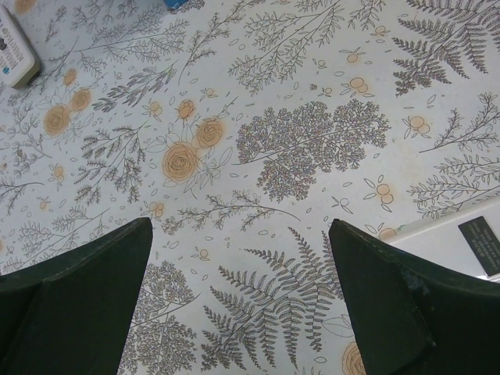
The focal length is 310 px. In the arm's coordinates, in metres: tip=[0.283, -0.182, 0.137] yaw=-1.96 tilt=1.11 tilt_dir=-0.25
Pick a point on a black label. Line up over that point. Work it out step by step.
Black label: pixel (476, 230)
Spot straight below the gripper: (279, 240)
Gap right in the image ≈ 0.139 m
Gap up in the image ≈ 0.004 m
Image right, in the arm's axes = (cos(yaw), sin(yaw)) = (cos(-1.96), sin(-1.96)) = (-0.379, -0.925)
Image up, in the arm's axes = (-sin(yaw), cos(yaw)) = (0.925, -0.379)
Move = gap right × image right + gap up × image up = 0.139 × (-0.379, -0.925) + 0.004 × (0.925, -0.379) = (-0.049, -0.130) m
Target = tip + move = (0.283, -0.182) + (-0.049, -0.130) = (0.234, -0.312) m
Length of the move = √((-0.049)² + (-0.130)²) = 0.139 m
Lined up to begin with (within 0.02 m)? 0.139 ≥ 0.02, so no
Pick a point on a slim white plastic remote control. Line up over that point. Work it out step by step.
Slim white plastic remote control: pixel (19, 64)
Spot straight below the gripper: (279, 240)
Gap right in the image ≈ -0.310 m
Gap up in the image ≈ 0.211 m
Image right, in the arm's axes = (cos(yaw), sin(yaw)) = (cos(-1.96), sin(-1.96)) = (-0.379, -0.925)
Image up, in the arm's axes = (-sin(yaw), cos(yaw)) = (0.925, -0.379)
Move = gap right × image right + gap up × image up = -0.310 × (-0.379, -0.925) + 0.211 × (0.925, -0.379) = (0.313, 0.207) m
Target = tip + move = (0.283, -0.182) + (0.313, 0.207) = (0.596, 0.025) m
Length of the move = √(0.313² + 0.207²) = 0.375 m
Lined up to begin with (within 0.02 m)? 0.375 ≥ 0.02, so no
